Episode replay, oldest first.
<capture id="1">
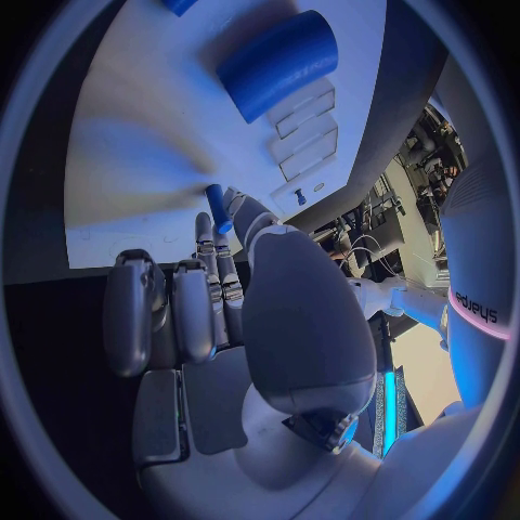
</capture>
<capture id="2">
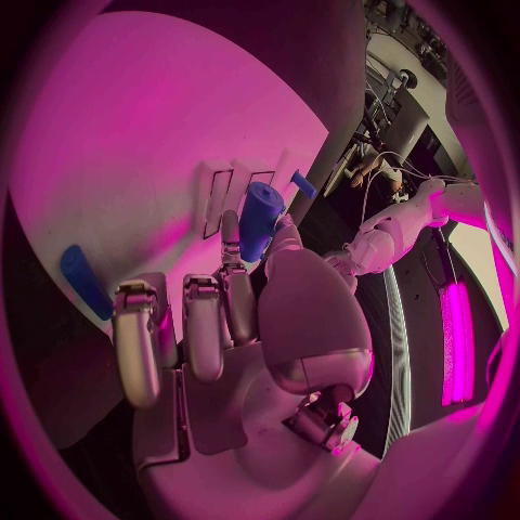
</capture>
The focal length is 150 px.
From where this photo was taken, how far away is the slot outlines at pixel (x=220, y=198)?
11.2 cm
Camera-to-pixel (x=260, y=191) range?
11.4 cm
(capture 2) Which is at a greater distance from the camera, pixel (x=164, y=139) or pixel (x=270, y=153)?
pixel (x=270, y=153)
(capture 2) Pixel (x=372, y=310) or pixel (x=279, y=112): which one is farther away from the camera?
pixel (x=372, y=310)
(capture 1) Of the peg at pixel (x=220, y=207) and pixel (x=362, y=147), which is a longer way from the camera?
pixel (x=362, y=147)
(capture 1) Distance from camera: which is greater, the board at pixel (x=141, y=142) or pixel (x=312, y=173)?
pixel (x=312, y=173)
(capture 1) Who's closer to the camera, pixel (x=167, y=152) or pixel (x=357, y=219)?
pixel (x=167, y=152)
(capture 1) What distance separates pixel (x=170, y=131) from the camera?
7.6 cm
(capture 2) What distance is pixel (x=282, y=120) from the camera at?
12.1 cm
